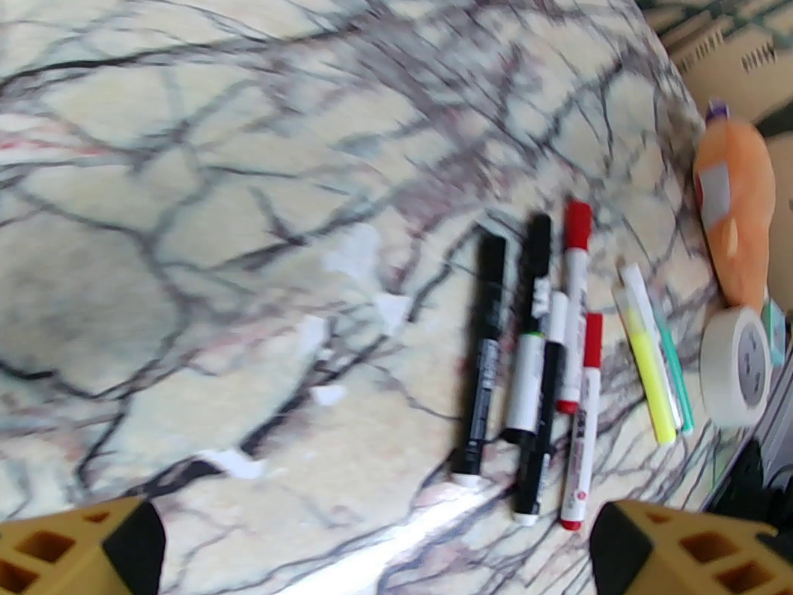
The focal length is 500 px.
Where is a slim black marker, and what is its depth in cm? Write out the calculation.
Pixel: (491, 262)
Endpoints: (467, 485), (496, 236)
Size in the image = sqrt((496 - 467)^2 + (485 - 236)^2) = 251 px
True size: about 14.5 cm
Distance from the camera = focal length * true size / size in the image = 500 * 14.5 / 251 = 28.9 cm
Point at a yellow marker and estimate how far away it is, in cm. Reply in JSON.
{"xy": [654, 382], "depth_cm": 32.8}
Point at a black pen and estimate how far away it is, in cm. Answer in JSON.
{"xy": [534, 446], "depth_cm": 27.0}
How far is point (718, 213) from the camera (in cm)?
38.6
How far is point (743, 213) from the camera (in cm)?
36.7
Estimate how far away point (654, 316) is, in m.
0.34
